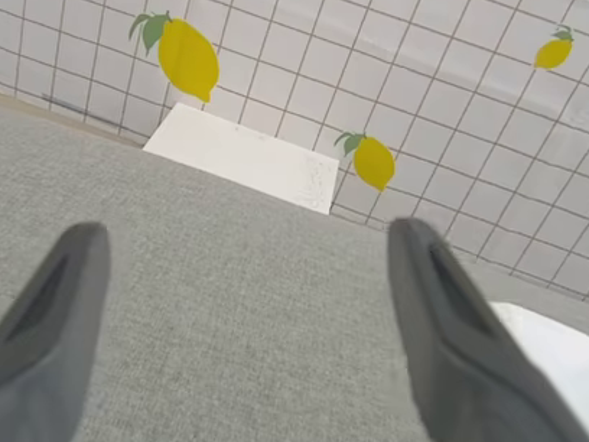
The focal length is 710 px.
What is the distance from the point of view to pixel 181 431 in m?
0.226

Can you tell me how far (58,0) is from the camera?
0.808m

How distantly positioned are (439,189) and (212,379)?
662 mm

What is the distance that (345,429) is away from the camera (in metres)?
0.248

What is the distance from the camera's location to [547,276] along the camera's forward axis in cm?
91.0

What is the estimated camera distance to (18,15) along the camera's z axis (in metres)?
0.823

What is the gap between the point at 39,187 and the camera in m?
0.313

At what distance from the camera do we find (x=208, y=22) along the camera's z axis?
0.799 m

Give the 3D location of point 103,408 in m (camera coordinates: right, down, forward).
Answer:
(-0.061, 0.059, 0.224)

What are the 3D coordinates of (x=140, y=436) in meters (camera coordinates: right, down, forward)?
(-0.048, 0.067, 0.219)

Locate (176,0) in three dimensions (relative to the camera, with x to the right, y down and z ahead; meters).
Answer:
(-0.133, -0.251, 0.790)

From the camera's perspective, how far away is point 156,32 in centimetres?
81.3

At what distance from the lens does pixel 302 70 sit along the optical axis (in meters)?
0.816

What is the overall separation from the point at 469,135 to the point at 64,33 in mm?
492
